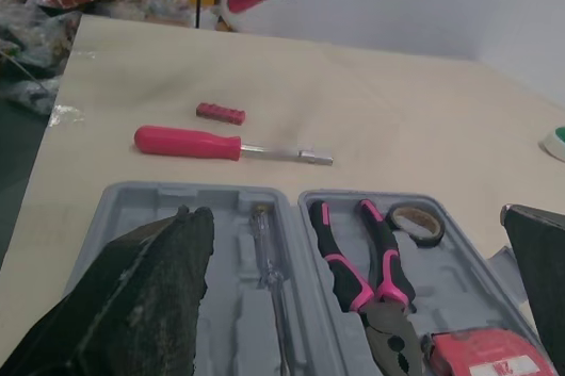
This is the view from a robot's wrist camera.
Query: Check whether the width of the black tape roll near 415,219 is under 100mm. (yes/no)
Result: Yes
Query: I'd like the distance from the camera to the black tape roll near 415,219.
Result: Approximately 12.7in
